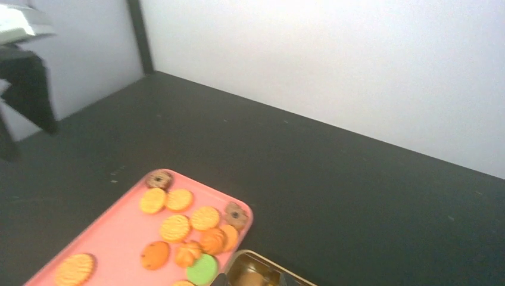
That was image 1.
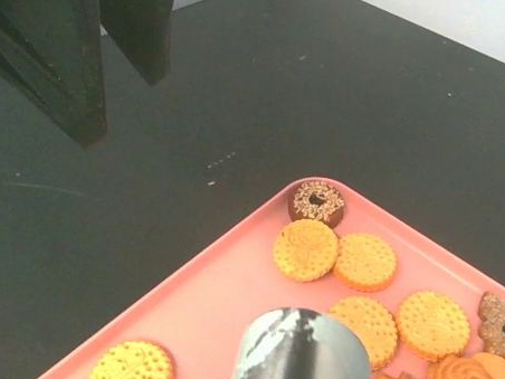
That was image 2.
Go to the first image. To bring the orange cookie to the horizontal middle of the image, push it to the right.
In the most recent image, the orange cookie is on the right.
